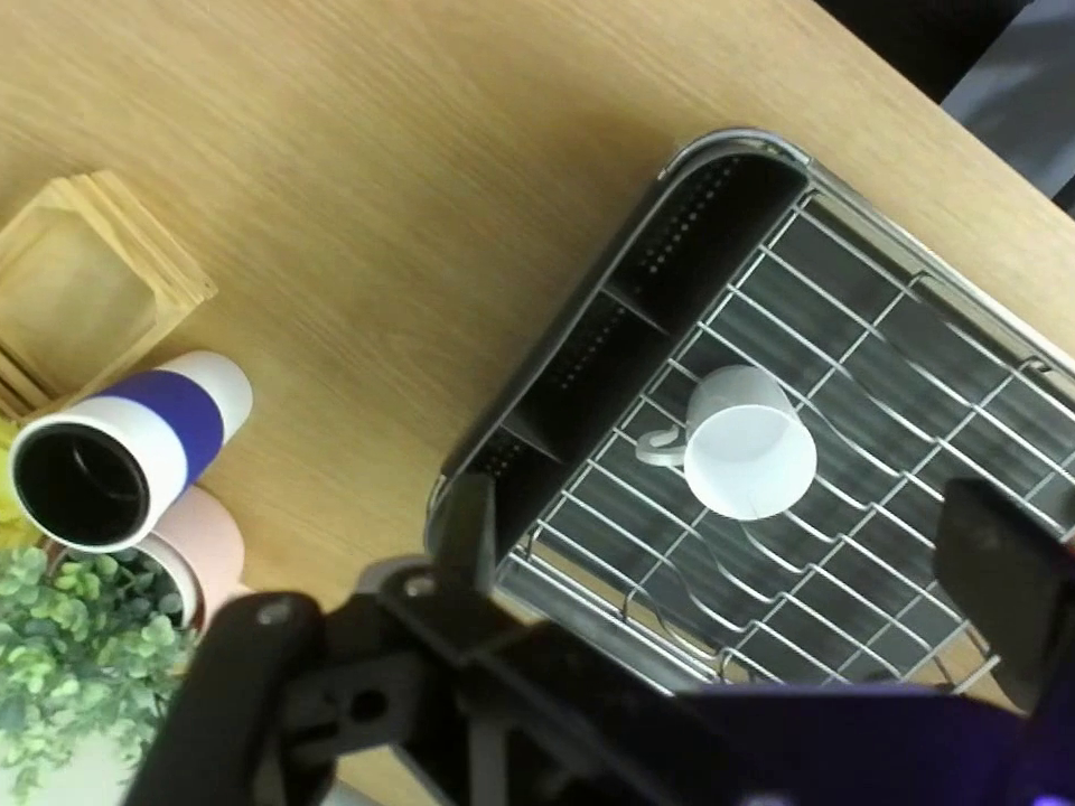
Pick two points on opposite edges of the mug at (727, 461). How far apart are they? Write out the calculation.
Real size ≈ 7.7 cm
Edges: (693, 494), (789, 403)
Size in pixels = sqrt((789 - 693)^2 + (494 - 403)^2) = 132 px
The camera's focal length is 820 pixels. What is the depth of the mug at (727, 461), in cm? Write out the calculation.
Depth = focal length * real size / size in pixels = 820 * 7.7 / 132 = 47.8 cm
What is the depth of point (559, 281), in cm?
57.2
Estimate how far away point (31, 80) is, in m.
0.544
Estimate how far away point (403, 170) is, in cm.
55.0
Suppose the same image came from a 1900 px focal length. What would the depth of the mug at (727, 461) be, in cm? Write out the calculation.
Depth = focal length * real size / size in pixels = 1900 * 7.7 / 132 = 110.8 cm
